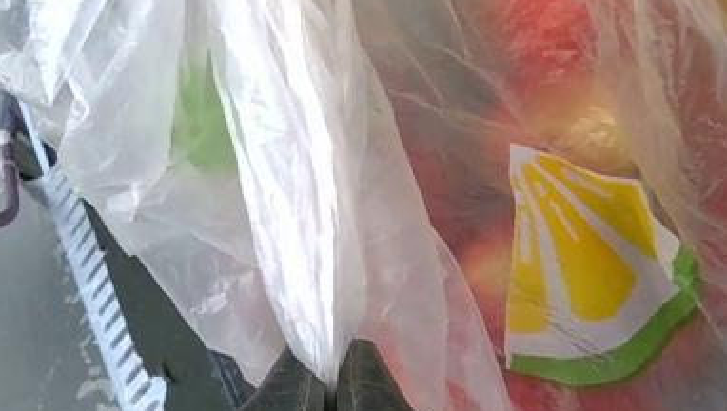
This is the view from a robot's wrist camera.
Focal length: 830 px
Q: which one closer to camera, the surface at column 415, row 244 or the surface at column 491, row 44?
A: surface at column 415, row 244
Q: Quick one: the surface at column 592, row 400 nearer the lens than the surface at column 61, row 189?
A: yes
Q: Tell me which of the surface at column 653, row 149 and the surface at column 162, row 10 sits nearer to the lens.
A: surface at column 162, row 10
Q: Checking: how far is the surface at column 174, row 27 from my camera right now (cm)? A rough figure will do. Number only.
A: 15
